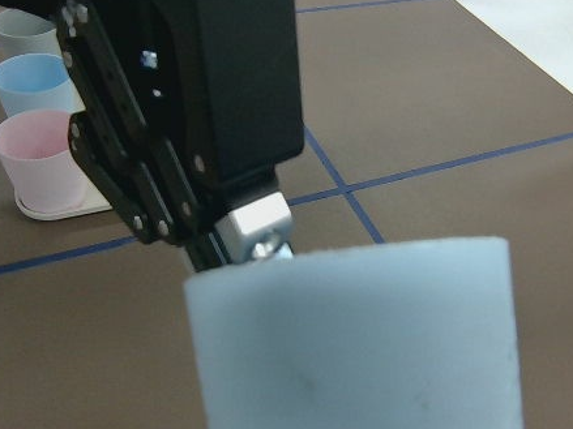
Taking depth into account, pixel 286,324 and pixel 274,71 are 8 centimeters apart.
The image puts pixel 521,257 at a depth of 60 centimeters.
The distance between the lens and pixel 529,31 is 118 centimeters.
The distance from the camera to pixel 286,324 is 12 centimeters.
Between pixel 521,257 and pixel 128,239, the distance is 39 centimeters.
